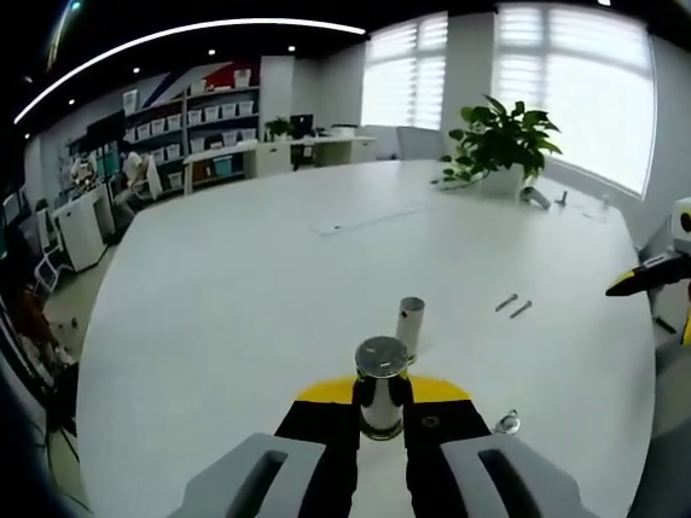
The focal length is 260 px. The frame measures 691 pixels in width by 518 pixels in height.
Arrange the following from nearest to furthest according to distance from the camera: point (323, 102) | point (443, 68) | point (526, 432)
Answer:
1. point (526, 432)
2. point (443, 68)
3. point (323, 102)

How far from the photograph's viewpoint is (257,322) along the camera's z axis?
0.27m

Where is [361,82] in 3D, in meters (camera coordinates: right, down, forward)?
(0.187, -3.088, 3.721)

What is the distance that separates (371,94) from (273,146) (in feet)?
7.20

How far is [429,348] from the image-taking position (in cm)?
22.9

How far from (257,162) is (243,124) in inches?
100.97

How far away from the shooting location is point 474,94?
2.10 m

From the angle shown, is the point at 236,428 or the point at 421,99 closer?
the point at 236,428

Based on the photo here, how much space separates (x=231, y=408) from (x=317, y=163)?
13.276ft

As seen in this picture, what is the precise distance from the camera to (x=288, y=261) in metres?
0.38

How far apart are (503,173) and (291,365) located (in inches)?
33.74

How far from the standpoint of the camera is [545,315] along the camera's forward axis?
0.25 m

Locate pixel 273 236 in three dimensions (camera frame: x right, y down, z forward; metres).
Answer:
(-0.131, -0.042, 0.453)

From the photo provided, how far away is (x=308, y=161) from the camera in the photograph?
388.0 centimetres

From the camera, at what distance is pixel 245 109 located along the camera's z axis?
407.9 centimetres

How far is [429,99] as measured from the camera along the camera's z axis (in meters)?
2.73

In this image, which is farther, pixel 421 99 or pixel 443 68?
pixel 421 99

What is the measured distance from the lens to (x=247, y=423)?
164 millimetres

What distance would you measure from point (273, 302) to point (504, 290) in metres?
0.30

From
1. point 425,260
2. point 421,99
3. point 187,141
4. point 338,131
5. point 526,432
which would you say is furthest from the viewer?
point 187,141

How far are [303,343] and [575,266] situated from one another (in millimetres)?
504

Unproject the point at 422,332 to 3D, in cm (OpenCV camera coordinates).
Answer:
(7.8, 7.6, 24.8)

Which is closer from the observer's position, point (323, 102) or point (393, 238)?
point (393, 238)
